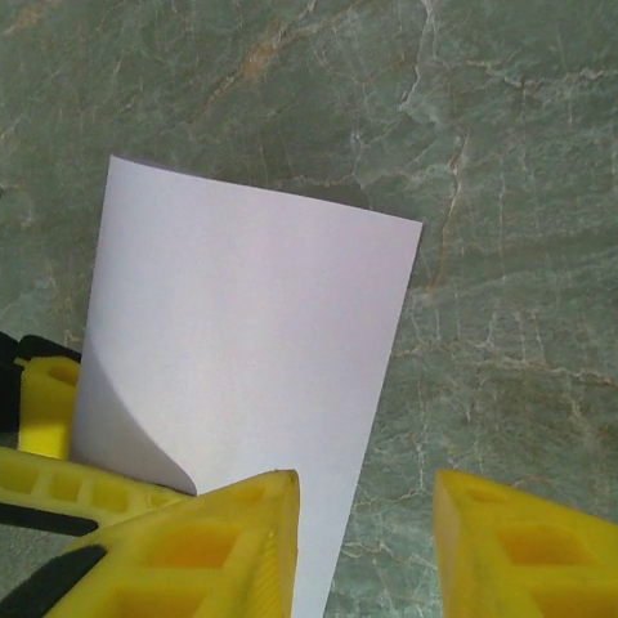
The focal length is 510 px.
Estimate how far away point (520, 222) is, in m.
0.126
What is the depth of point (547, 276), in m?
0.123
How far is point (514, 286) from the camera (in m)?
0.127
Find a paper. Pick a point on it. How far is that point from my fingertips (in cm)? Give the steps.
Where the fingertips would meet: at (367, 494), depth ≈ 9.3 cm
Paper: at (245, 308), depth ≈ 15.3 cm
Forward = object depth - fingertip depth = 15.3 - 9.3 = 6.0 cm
Right of the fingertips ≈ -3.7 cm
Down from the fingertips ≈ -3.4 cm
Distance = √(forward² + right² + down²) = √(6.0² + (-3.7)² + (-3.4)²) = 7.8 cm
